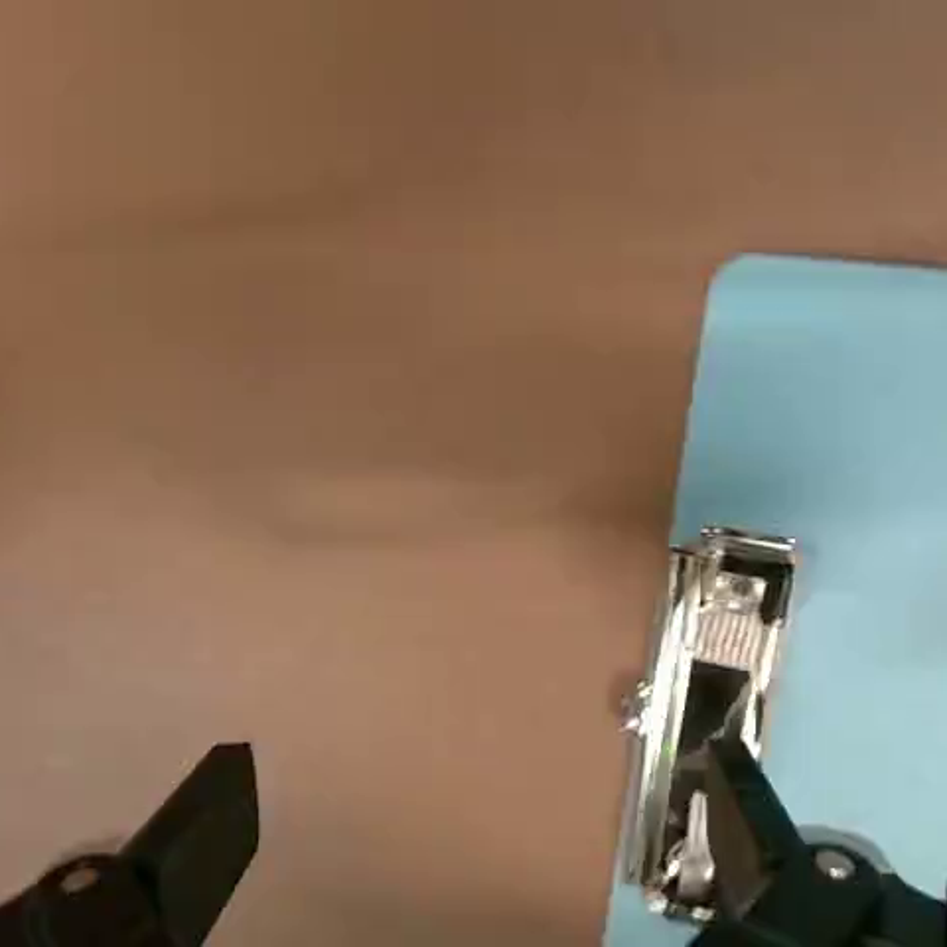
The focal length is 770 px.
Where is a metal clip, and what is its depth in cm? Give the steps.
Location: (721, 620)
Endpoints: (626, 707), (762, 734)
Size in pixels = √((762 - 626)² + (734 - 707)²) = 139 px
Physical size ≈ 3.4 cm
Distance from the camera = focal length × physical size / size in pixels = 770 × 3.4 / 139 = 18.8 cm
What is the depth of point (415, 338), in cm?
20.4
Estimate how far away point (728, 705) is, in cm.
19.1
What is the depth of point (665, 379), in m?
0.19
